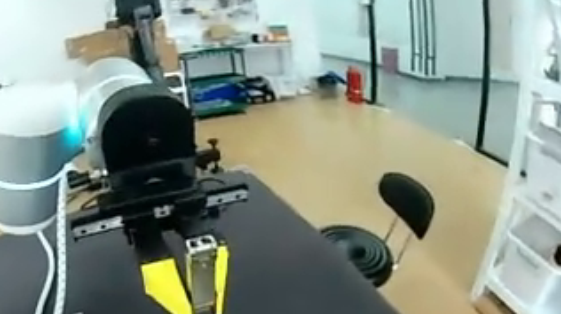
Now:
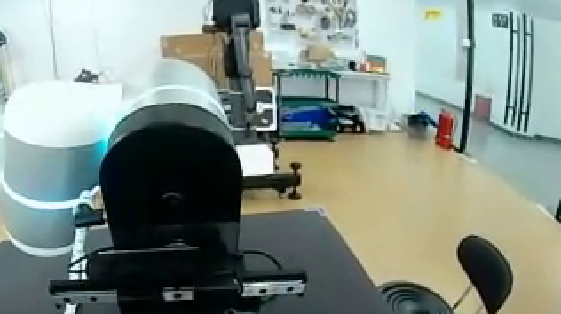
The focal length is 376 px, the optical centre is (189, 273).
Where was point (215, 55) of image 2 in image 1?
[122, 49]
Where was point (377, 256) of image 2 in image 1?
[307, 207]
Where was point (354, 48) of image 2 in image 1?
[254, 22]
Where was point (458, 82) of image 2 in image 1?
[362, 38]
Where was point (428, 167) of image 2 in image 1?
[343, 122]
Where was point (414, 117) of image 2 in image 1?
[322, 78]
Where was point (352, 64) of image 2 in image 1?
[255, 37]
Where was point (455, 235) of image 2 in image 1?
[375, 176]
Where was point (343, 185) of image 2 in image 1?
[262, 152]
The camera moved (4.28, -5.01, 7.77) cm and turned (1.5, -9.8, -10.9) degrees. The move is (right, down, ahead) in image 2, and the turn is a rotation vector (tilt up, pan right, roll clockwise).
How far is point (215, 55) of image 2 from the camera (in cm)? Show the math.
Match in image 1: (122, 49)
Lens distortion: too large to triangulate
Depth by eye ≈ 271.0 cm
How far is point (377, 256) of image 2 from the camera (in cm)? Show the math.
Match in image 1: (307, 207)
Lens distortion: too large to triangulate
Depth by eye ≈ 178.4 cm
